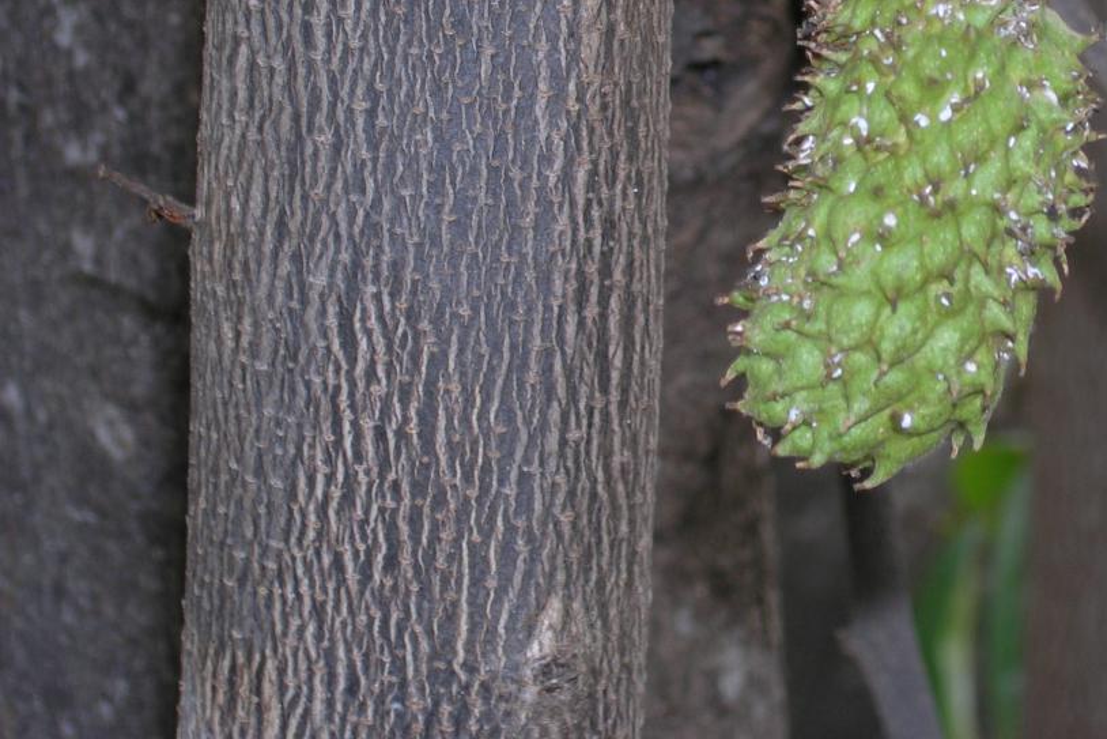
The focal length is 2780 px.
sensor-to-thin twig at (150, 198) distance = 63 cm.
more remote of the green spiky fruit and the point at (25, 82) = The point at (25, 82).
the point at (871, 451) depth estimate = 61 cm.
